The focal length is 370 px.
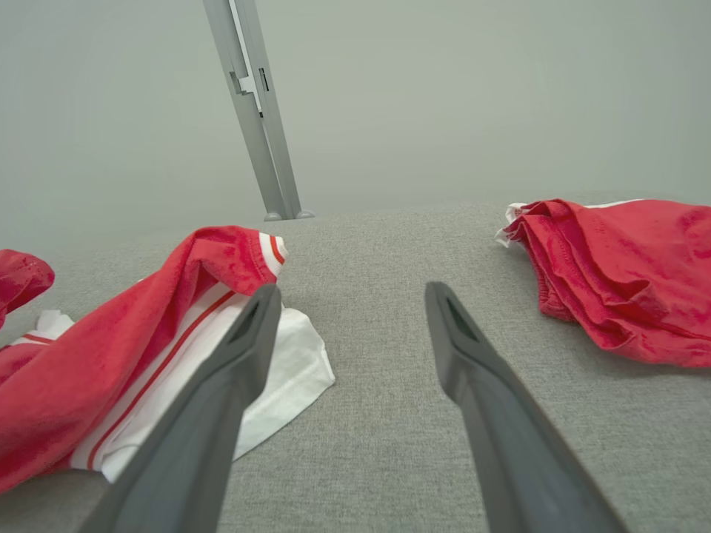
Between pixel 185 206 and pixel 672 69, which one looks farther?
pixel 185 206

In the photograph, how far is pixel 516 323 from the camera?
0.786 feet

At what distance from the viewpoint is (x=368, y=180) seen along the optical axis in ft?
2.24

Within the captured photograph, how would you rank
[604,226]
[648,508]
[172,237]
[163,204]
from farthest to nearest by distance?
[163,204], [172,237], [604,226], [648,508]

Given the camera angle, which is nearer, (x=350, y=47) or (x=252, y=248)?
(x=252, y=248)

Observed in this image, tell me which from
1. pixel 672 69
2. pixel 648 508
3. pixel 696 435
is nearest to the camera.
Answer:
pixel 648 508

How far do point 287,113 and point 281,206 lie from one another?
18.4 cm

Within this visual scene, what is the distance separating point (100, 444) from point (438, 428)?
0.578ft

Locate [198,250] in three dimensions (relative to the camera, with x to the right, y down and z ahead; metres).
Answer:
(-0.092, -0.009, 0.212)

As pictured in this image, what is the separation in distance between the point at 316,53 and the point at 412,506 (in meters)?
0.61

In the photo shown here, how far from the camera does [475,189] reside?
0.68 m

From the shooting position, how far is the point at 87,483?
0.18 m

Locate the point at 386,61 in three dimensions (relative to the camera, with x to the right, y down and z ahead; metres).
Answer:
(0.049, -0.321, 0.569)

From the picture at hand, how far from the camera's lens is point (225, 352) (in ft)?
0.26

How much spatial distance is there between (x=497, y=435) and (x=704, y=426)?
0.18 meters

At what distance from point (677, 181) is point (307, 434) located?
0.79 m

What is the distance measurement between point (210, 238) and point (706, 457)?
274 mm

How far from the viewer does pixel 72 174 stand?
715mm

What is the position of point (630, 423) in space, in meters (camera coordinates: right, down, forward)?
(0.135, 0.077, 0.180)

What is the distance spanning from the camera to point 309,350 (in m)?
0.21

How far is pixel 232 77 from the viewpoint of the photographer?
60.2 centimetres

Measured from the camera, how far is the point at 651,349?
188 mm

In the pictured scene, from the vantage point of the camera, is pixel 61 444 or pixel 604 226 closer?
pixel 61 444
